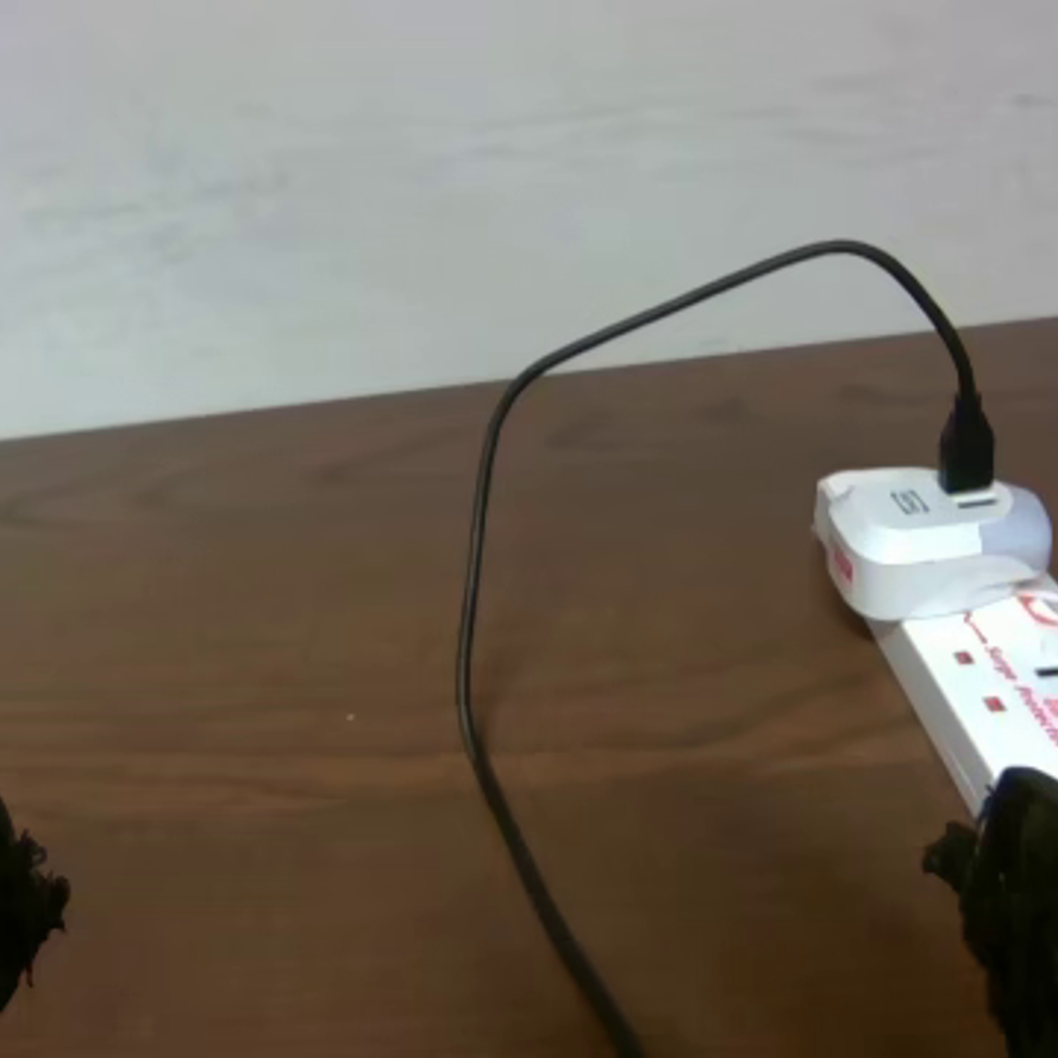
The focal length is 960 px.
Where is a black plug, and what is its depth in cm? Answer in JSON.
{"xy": [968, 442], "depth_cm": 33.1}
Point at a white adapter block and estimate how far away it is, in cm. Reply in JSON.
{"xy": [1027, 692], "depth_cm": 29.6}
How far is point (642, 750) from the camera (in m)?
0.326
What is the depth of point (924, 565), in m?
0.323
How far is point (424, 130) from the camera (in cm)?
53.8
